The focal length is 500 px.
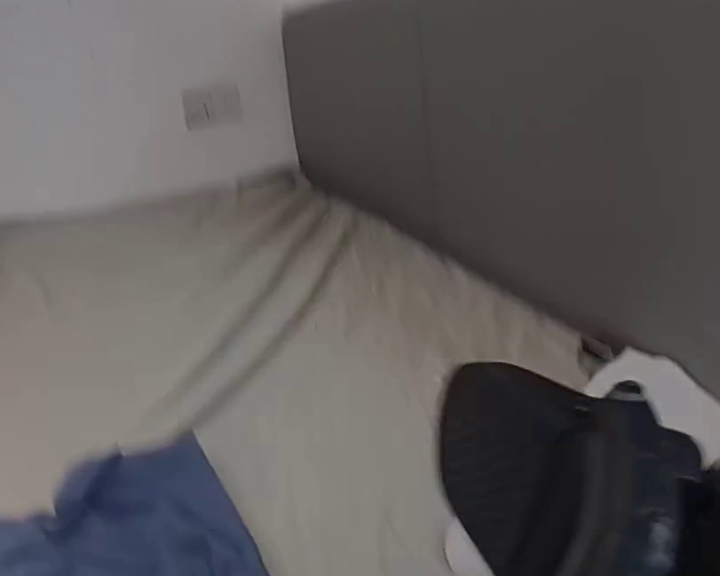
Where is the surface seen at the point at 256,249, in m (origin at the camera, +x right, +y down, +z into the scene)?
(-0.240, -0.087, 1.161)

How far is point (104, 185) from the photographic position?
133.7 cm

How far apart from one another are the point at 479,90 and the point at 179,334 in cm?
61.9

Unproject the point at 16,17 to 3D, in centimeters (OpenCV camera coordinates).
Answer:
(-93.7, -72.5, 101.3)

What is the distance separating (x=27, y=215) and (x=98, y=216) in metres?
0.224

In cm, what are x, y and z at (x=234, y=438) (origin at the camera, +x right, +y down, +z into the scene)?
(-14.3, 19.4, 61.8)

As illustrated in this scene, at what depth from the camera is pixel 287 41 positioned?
118.8 centimetres

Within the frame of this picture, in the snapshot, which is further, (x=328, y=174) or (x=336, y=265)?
(x=328, y=174)

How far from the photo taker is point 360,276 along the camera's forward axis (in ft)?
3.347

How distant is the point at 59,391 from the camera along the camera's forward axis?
667mm

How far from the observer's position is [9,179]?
118.2 cm

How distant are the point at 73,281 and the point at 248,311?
0.442 m

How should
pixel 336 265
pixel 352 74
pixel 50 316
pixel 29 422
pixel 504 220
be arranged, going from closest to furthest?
pixel 29 422
pixel 504 220
pixel 50 316
pixel 352 74
pixel 336 265

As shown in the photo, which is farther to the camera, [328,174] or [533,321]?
[328,174]

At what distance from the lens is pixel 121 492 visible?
0.486 m

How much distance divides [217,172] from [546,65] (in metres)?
1.159

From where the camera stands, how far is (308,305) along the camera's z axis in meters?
0.923

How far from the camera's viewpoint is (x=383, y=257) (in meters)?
1.093

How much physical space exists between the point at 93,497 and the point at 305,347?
401 mm

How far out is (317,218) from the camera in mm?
1330

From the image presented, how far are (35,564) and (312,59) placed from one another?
1.110 metres

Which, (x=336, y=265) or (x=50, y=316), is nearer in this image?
(x=50, y=316)

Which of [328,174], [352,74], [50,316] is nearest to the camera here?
[50,316]
